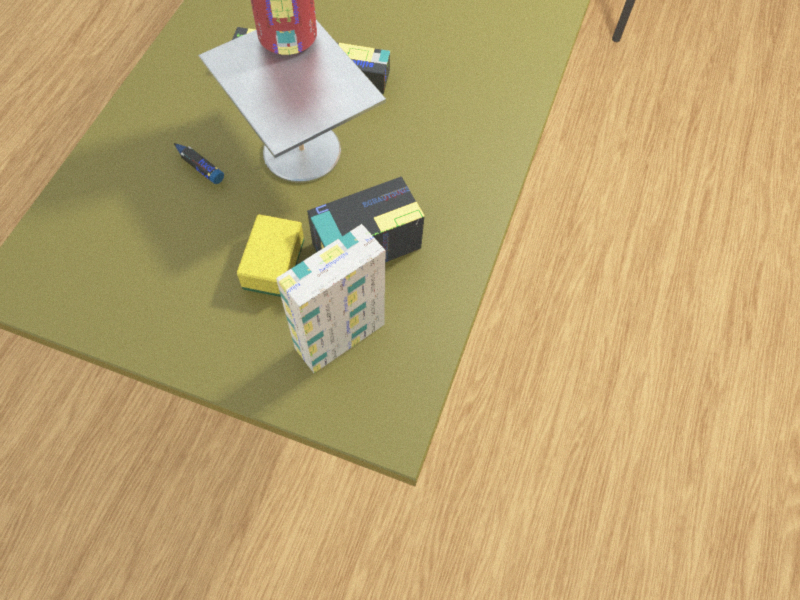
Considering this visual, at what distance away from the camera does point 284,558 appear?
1.57 meters

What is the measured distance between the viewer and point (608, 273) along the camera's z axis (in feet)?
6.33

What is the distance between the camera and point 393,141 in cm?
96.2

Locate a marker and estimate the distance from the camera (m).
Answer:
(200,164), 0.914 m

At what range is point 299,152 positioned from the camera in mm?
939

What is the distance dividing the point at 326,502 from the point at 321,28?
110.9 centimetres

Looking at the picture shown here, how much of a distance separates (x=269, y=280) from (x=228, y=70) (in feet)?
0.82

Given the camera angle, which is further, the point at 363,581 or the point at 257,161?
the point at 363,581

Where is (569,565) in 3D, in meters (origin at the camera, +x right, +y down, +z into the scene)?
(0.378, 0.592, 1.583)

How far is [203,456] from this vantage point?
1673mm

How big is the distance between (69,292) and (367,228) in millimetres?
365

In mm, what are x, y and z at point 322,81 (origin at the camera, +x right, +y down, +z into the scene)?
(-90, -253, 823)

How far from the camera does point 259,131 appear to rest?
78.7 cm

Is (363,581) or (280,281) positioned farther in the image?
(363,581)

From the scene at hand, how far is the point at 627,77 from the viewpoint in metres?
2.26

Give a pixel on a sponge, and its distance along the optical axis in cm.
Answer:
(270, 253), 83.1 cm

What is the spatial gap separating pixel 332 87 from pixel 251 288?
0.830 ft

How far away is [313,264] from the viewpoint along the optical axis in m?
0.68

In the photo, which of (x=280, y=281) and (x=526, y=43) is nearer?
(x=280, y=281)
